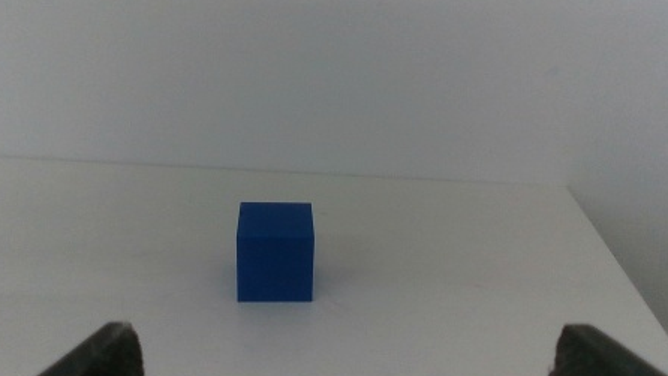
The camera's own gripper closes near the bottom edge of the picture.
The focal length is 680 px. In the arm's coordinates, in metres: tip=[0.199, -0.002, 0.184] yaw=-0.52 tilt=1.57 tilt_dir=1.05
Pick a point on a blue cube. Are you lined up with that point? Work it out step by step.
Blue cube: at (274, 231)
Spot straight below the gripper: below the picture
Gap right in the picture ≈ -0.029 m
Gap up in the picture ≈ 0.299 m
Picture right, in the arm's axes = (cos(yaw), sin(yaw)) = (cos(-0.52), sin(-0.52)) = (0.868, -0.497)
Picture up, in the arm's axes = (-sin(yaw), cos(yaw)) = (0.497, 0.868)
Move = gap right × picture right + gap up × picture up = -0.029 × (0.868, -0.497) + 0.299 × (0.497, 0.868) = (0.123, 0.274) m
Target = tip + move = (0.199, -0.002) + (0.123, 0.274) = (0.322, 0.272) m
Distance to move = √(0.123² + 0.274²) = 0.300 m
Lined up (within 0.02 m)? 0.300 ≥ 0.02, so no
